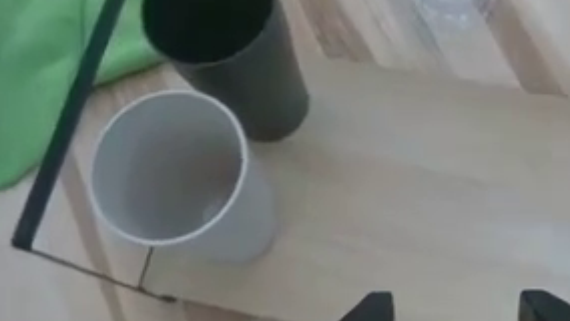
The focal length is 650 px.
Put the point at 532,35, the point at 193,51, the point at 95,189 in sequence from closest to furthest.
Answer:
the point at 95,189 < the point at 193,51 < the point at 532,35

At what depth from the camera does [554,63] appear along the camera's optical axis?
499 millimetres

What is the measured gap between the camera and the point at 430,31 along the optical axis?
53.6 cm

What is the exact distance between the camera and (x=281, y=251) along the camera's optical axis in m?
0.45

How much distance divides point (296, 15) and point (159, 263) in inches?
9.50

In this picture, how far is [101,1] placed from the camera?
61.0 centimetres

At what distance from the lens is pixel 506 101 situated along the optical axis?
1.482 feet

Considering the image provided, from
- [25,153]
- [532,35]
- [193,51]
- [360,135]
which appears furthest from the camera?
[25,153]

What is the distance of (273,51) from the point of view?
0.38 metres

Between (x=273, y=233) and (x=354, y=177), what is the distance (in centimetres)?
6.8

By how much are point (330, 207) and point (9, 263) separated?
0.889 ft

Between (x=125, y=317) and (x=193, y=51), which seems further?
(x=125, y=317)

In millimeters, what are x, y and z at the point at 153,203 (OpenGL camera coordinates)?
(-76, -26, -405)

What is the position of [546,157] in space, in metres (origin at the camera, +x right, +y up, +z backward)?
(0.182, 0.003, -0.430)

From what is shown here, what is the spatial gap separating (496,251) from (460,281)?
1.25 inches

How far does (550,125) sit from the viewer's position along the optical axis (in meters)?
0.44

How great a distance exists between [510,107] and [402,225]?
116 mm

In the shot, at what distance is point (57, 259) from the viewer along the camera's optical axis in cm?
52.9

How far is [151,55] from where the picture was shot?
22.70 inches

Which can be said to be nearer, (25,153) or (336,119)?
(336,119)

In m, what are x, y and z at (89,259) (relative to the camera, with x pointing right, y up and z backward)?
(-0.150, -0.079, -0.537)

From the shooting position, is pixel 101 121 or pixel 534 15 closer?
pixel 534 15

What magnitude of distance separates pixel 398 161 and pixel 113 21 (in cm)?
20.3
